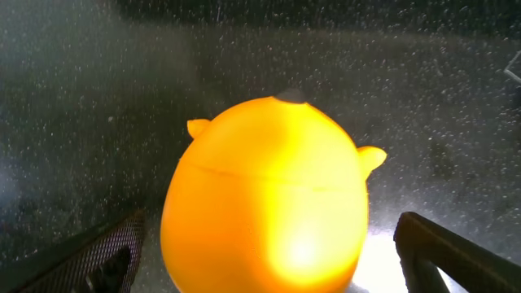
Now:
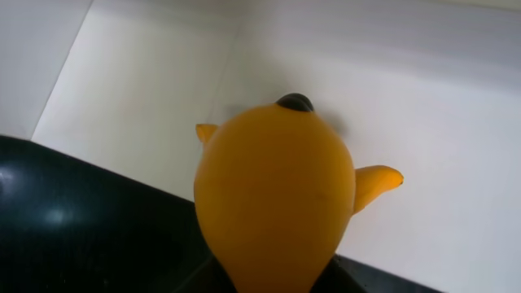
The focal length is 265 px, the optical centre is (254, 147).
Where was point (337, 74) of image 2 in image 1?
out of view
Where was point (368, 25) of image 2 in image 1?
out of view
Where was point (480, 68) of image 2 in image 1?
out of view
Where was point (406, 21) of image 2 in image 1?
out of view
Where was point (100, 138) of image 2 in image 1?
out of view
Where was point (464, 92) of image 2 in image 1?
out of view
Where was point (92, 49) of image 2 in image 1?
out of view
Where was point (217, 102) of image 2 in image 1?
out of view
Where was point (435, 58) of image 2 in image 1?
out of view
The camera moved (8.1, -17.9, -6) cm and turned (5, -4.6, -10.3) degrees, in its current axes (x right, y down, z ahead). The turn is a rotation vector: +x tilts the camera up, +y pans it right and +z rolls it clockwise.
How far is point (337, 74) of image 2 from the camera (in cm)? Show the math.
Match in image 1: out of view, so can't triangulate
Depth by eye: about 19.7 cm
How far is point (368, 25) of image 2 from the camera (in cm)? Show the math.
Match in image 1: out of view, so can't triangulate
Depth by eye: about 19.9 cm
